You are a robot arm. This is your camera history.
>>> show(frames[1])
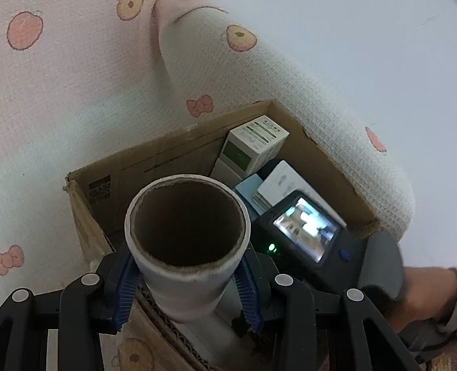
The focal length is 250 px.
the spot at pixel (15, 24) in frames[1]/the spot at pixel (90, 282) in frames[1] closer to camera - The spot at pixel (90, 282) in frames[1]
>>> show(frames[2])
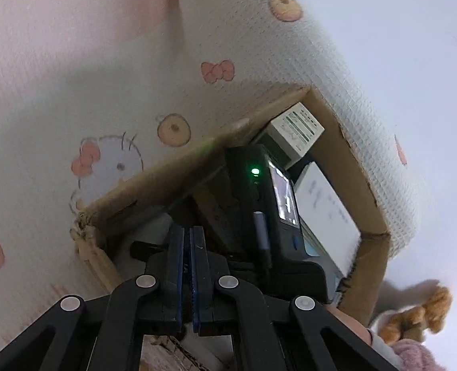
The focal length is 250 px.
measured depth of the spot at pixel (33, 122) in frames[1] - 29 cm
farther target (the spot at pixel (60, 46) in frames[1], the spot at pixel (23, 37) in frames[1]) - The spot at pixel (60, 46) in frames[1]
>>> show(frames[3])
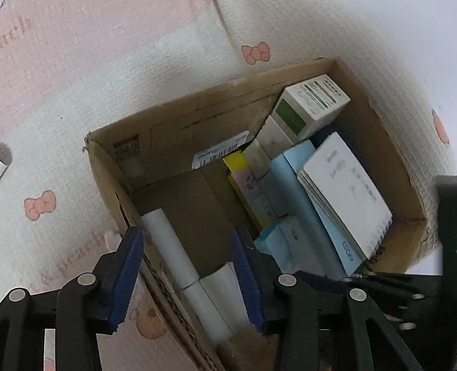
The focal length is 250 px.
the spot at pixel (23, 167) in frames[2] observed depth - 19 cm
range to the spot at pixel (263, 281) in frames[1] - 8 cm
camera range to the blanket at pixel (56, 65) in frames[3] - 27 cm
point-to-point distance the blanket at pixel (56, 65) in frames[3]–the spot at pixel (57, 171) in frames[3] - 17 cm
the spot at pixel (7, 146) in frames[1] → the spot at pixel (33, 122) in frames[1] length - 6 cm
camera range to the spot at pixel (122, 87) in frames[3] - 33 cm
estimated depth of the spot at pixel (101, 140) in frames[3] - 14 cm
